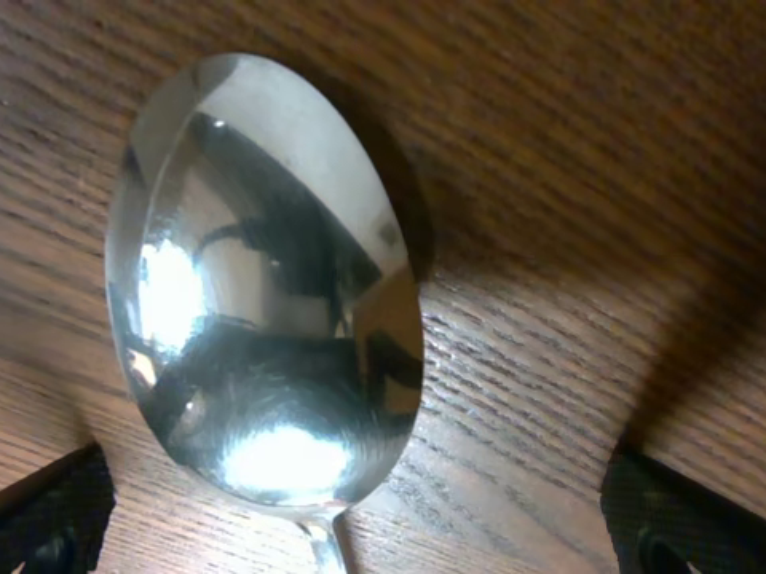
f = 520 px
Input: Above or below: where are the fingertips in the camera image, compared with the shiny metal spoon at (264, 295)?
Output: Below.
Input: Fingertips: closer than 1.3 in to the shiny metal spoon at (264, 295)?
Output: No.
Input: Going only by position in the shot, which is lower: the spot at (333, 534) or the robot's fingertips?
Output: The spot at (333, 534).
